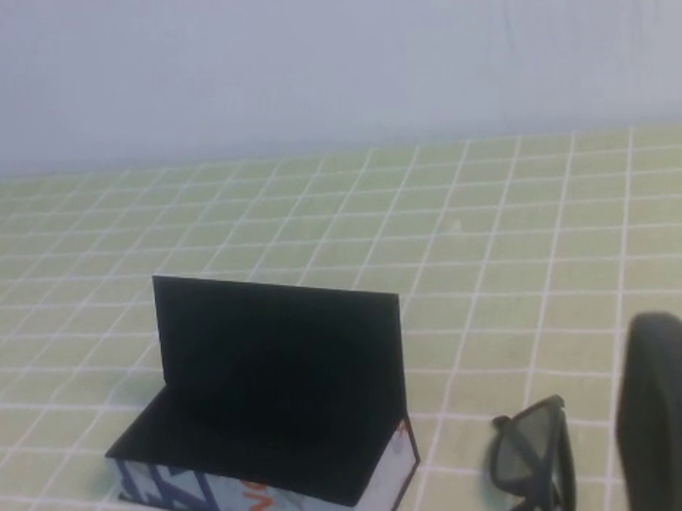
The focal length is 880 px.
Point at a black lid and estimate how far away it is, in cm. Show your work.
Location: (284, 391)
Endpoints: (247, 480), (286, 287)
Apparent size = √((286 - 247)² + (480 - 287)²) = 197 px
Real size ≈ 10.4 cm
Distance from the camera = focal length · real size / apparent size = 880 · 10.4 / 197 = 46.5 cm
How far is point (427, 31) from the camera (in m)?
0.767
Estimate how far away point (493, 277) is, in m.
0.638
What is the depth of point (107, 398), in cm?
62.5
